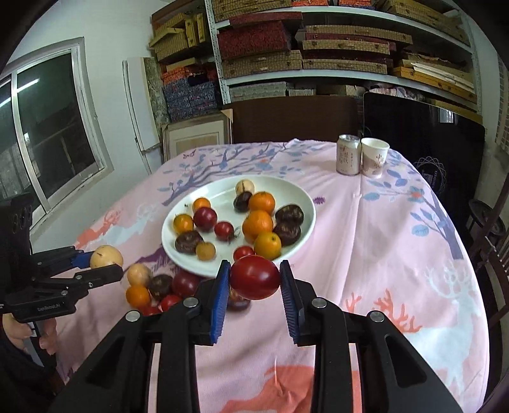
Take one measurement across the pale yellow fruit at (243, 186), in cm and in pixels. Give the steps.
True size ≈ 3.8 cm
Endpoints: (235, 188), (254, 185)
Size in pixels = sqrt((254 - 235)^2 + (188 - 185)^2) = 19 px
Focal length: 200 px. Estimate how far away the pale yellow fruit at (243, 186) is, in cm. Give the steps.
Distance = focal length * true size / size in pixels = 200 * 3.8 / 19 = 40.0 cm
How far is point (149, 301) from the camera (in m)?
0.226
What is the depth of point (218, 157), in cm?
65.4
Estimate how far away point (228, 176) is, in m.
0.522
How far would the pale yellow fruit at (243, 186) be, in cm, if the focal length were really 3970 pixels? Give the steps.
Distance = focal length * true size / size in pixels = 3970 * 3.8 / 19 = 794.0 cm
